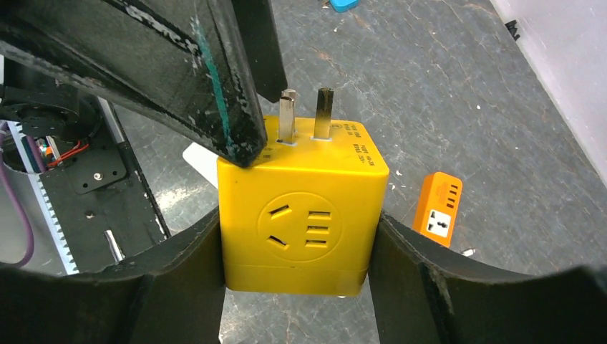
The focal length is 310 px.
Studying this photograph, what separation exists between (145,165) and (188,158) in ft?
0.21

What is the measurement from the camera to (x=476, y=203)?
0.51 m

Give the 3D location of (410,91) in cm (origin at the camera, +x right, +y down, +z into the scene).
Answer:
(18.7, -14.1, 53.3)

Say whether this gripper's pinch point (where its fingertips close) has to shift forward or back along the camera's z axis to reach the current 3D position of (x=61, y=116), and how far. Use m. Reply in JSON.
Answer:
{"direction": "forward", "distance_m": 0.183}

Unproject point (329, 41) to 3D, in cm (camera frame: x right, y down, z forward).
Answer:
(4.7, -22.5, 52.7)

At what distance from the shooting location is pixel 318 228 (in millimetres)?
113

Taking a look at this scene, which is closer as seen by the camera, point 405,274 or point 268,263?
point 405,274

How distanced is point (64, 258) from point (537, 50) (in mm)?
858

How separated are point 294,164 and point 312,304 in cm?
38.9

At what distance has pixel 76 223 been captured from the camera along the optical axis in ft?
1.35

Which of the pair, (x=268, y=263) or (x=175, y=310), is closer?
(x=175, y=310)

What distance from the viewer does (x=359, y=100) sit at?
1.688 ft

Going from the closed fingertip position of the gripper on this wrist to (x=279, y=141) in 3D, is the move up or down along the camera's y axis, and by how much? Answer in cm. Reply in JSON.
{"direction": "up", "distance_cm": 2.9}

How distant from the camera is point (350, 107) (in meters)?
0.51

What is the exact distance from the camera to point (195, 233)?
103 millimetres

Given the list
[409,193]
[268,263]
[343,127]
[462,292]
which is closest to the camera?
[462,292]

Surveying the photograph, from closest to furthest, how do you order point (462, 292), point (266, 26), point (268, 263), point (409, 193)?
point (462, 292)
point (268, 263)
point (266, 26)
point (409, 193)

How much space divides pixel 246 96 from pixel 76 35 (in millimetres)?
45

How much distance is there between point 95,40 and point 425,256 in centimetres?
10.4

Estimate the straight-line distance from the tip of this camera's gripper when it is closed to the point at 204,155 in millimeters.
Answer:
321

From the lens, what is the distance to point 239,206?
0.11m

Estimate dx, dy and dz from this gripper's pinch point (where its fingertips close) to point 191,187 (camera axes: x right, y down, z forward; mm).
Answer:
(-158, 4, 298)

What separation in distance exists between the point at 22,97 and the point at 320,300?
0.42m

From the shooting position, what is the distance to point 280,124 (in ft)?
0.39

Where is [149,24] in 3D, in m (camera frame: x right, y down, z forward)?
(-0.039, -0.038, 0.078)

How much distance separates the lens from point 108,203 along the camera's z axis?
424 millimetres

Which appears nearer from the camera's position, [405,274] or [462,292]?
[462,292]
